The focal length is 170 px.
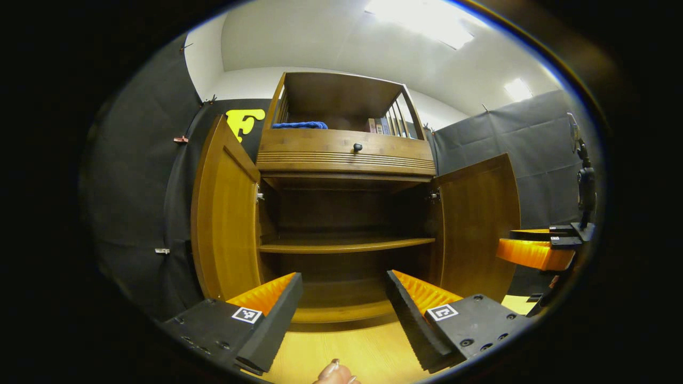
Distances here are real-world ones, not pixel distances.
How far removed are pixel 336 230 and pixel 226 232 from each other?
58.3 centimetres

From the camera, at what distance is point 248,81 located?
132.3 cm

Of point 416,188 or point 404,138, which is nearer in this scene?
point 404,138

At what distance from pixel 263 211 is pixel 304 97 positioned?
703 millimetres

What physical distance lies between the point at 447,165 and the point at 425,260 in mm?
1034

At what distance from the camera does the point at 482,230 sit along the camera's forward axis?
324 mm

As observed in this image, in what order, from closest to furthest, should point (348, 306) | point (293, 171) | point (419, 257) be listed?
1. point (293, 171)
2. point (348, 306)
3. point (419, 257)

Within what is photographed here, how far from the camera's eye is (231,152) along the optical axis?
0.769 ft

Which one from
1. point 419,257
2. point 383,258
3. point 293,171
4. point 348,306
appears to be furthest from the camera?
point 383,258

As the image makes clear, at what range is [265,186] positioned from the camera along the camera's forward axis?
511 millimetres

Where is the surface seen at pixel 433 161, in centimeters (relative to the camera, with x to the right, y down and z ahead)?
(33.4, -13.2, 53.0)

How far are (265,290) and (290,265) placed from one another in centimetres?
73.0

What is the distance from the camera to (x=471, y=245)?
34.6cm

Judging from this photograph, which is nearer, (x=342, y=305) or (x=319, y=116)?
(x=342, y=305)

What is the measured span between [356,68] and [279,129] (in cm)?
204.2

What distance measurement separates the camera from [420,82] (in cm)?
169.5

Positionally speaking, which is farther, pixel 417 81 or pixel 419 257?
pixel 417 81

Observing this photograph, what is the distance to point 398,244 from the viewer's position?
0.465 meters

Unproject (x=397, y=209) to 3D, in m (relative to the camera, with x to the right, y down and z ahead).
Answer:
(0.271, 0.078, 0.755)

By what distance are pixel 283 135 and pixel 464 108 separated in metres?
3.013

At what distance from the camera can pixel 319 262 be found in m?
0.756

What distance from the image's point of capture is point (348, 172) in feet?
1.593

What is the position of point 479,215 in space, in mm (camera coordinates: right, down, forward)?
(371, 62, 338)
